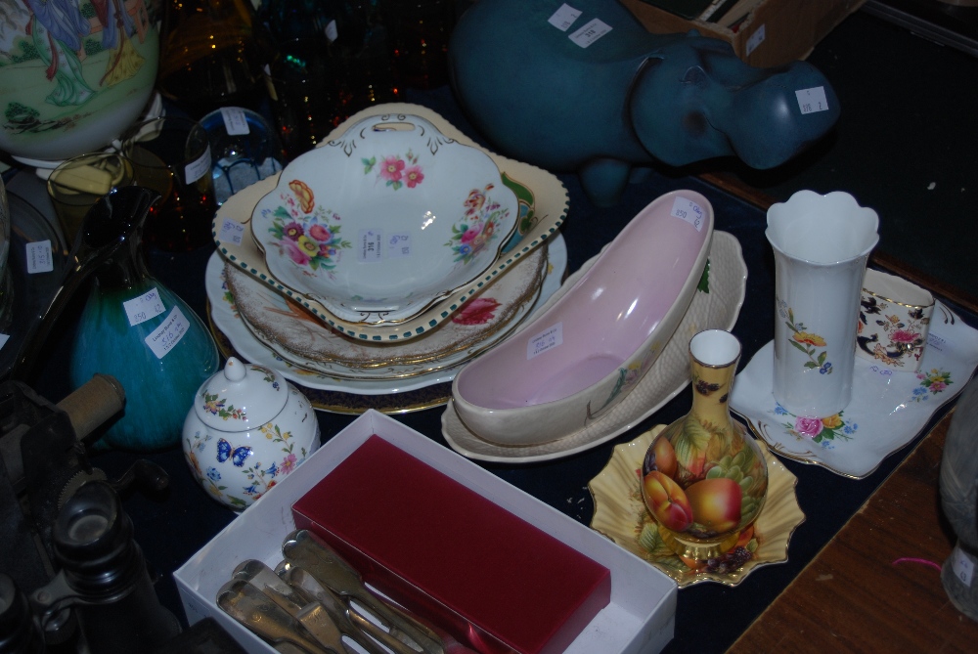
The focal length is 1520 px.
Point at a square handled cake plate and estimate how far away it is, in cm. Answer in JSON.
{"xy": [518, 244], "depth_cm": 113.4}
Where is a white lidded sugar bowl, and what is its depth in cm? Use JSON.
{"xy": [247, 433], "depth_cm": 104.4}
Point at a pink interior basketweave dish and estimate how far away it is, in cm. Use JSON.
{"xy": [593, 331], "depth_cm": 115.2}
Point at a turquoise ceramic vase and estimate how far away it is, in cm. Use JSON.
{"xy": [131, 327], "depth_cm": 107.6}
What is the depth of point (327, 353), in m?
1.112
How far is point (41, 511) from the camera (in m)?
0.965
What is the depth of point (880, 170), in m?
1.364
